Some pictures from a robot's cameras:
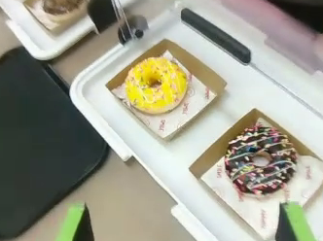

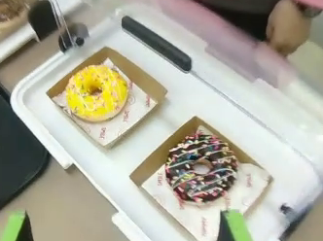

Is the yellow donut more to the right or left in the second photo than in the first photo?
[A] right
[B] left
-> [B] left
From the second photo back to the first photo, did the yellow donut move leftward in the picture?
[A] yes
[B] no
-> [B] no
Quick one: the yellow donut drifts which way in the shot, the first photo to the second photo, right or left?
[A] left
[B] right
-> [A] left
